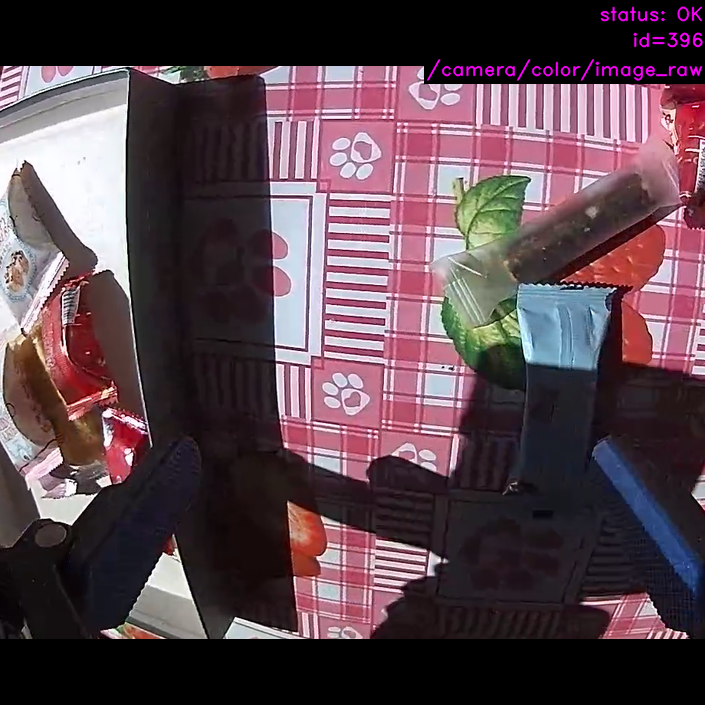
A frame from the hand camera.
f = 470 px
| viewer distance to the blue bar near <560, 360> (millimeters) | 154 |
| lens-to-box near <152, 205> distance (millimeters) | 170 |
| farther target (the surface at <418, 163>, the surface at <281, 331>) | surface at <281, 331> |
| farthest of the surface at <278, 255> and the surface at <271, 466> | surface at <271, 466> |
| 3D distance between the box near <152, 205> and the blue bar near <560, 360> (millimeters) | 165 |
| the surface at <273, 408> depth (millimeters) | 204 |
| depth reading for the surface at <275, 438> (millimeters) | 208 |
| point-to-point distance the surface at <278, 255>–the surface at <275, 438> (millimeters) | 81 |
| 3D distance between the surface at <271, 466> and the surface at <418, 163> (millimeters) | 146 |
